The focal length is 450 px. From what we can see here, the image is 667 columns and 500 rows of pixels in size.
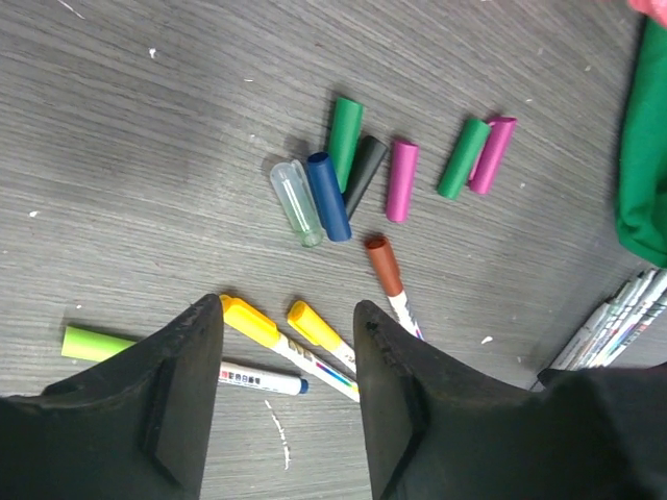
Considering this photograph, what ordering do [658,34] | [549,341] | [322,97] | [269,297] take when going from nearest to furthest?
[322,97]
[269,297]
[658,34]
[549,341]

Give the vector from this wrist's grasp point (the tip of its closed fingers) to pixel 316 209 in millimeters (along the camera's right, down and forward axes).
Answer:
(7, -37, 59)

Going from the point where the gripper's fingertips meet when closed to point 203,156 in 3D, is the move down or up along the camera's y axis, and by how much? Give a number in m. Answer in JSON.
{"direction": "up", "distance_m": 0.056}

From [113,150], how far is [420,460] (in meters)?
0.15

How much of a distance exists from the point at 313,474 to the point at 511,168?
0.836 feet

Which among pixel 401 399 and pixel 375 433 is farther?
pixel 375 433

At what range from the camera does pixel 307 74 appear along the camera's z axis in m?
0.18

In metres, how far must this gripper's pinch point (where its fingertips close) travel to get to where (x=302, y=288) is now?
0.09

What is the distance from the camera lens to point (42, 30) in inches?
5.20

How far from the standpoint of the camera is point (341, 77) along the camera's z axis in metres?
0.19

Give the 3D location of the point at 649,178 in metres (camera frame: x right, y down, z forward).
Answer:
(0.213, -0.048, 0.322)

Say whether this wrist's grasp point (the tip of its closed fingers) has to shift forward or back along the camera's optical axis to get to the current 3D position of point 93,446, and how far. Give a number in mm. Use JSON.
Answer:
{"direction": "back", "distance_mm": 97}

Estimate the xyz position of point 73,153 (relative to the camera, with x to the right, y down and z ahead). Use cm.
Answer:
(-9.3, -3.5, 15.3)

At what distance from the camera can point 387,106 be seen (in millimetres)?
209

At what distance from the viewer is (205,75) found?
163 mm

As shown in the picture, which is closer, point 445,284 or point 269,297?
point 269,297

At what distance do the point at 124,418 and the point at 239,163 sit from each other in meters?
0.14

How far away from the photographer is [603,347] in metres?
0.45

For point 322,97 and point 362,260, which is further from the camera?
point 362,260

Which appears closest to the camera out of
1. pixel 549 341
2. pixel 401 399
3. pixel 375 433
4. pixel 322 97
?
pixel 401 399

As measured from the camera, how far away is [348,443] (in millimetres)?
337

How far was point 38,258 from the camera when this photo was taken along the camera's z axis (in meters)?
0.16

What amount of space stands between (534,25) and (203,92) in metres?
0.17

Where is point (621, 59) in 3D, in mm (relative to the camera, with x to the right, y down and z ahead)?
(164, -109, 272)

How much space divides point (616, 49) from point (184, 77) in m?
0.24

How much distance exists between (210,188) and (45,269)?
0.238ft

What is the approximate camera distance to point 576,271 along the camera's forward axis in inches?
14.56
